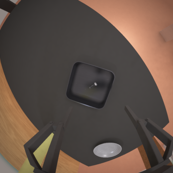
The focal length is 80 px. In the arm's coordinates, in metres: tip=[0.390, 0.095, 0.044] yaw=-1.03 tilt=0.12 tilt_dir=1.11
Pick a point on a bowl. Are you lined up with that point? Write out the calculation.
Bowl: pixel (107, 149)
Going straight down, the gripper lands at: (99, 92)
Gap right in the image ~ 0.049 m
Gap up in the image ~ -0.300 m
Image right, in the arm's axes = (cos(yaw), sin(yaw)) = (cos(-1.03), sin(-1.03)) = (0.515, -0.857)
Image up, in the arm's axes = (-sin(yaw), cos(yaw)) = (0.857, 0.515)
Move = gap right * image right + gap up * image up = 0.049 * (0.515, -0.857) + (-0.300) * (0.857, 0.515) = (-0.232, -0.196) m
Target = tip + move = (0.390, 0.095) + (-0.232, -0.196) = (0.158, -0.101) m
Distance to move = sqrt((-0.232)**2 + (-0.196)**2) = 0.304 m
Lined up (within 0.02 m)? 0.304 >= 0.02, so no
